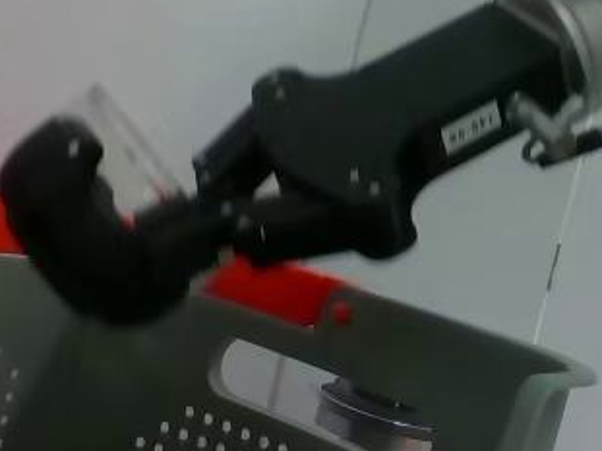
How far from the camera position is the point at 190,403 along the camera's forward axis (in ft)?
1.698

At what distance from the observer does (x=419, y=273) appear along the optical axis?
822mm

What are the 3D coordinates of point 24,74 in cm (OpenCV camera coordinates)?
(-12.0, -6.6, 51.4)

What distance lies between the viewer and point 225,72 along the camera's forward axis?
612mm

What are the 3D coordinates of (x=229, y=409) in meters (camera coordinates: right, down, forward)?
(-0.030, 0.078, 0.509)

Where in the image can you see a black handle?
(86,186)

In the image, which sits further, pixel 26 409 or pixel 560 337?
pixel 560 337

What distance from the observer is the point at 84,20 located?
0.532m

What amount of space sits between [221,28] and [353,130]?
0.841ft

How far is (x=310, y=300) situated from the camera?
494mm

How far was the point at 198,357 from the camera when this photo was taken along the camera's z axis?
518 millimetres

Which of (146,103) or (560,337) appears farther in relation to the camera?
(560,337)

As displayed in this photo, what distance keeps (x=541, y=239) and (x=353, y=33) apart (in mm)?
348

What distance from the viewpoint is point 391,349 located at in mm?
465

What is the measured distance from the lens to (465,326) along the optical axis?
44.5 centimetres

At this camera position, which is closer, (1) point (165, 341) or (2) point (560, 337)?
(1) point (165, 341)

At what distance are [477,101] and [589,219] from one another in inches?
25.40

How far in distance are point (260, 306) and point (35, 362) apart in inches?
3.92
